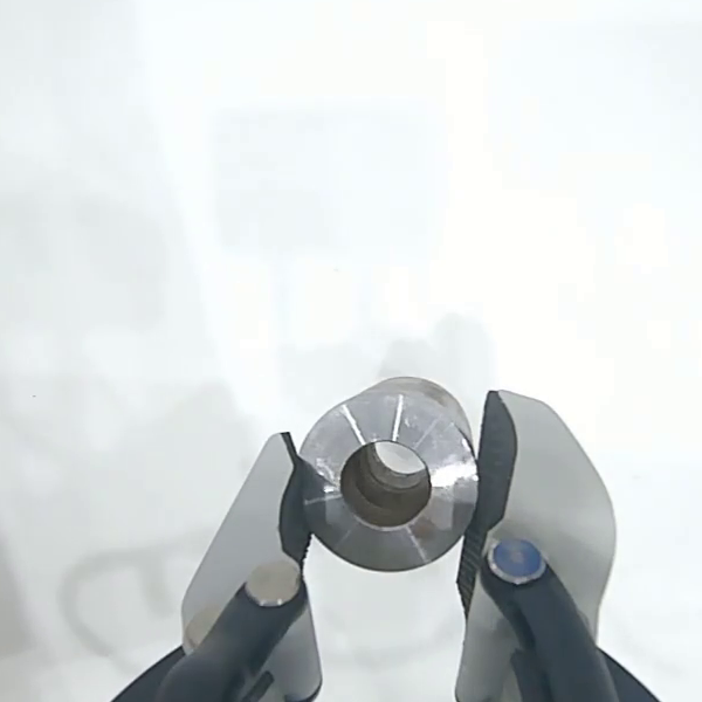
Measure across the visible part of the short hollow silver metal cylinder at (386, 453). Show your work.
Physical span ≈ 3.9 cm
Opposite edges: (379, 383), (399, 571)
Span in pixels = √((399 - 379)² + (571 - 383)²) = 189 px
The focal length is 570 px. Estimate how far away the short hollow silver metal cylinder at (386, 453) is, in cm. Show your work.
Distance = focal length × physical span / span in pixels = 570 × 3.9 / 189 = 11.8 cm
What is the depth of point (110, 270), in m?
0.18
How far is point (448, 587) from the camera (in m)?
0.20
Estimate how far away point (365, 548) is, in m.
0.12
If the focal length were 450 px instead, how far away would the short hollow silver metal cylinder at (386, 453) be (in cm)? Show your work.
Distance = focal length × physical span / span in pixels = 450 × 3.9 / 189 = 9.3 cm
